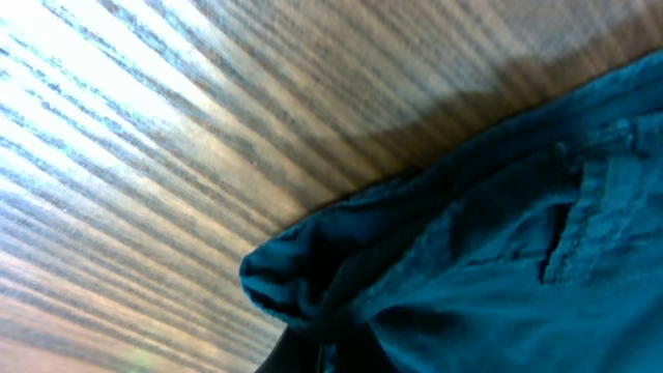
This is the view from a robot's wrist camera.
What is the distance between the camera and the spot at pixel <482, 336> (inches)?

It's about 4.0 in away.

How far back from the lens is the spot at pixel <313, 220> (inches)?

I'd estimate 3.1 in.

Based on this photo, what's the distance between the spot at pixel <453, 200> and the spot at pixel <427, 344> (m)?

About 0.056 m, straight-line.

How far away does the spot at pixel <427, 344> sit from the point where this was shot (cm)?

Roughly 10.1 cm from the viewpoint.

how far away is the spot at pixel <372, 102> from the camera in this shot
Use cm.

Looks like 6.5 cm.

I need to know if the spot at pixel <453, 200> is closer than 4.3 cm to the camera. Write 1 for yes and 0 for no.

0

